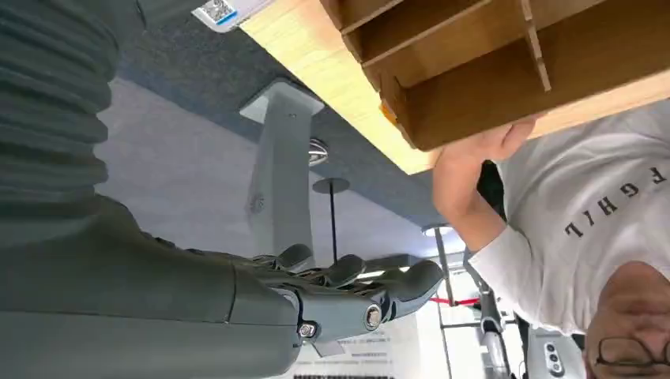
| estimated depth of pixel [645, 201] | 0.609m. |
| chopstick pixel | Can't see any chopstick. |
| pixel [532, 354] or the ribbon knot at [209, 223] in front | Not in frame. |
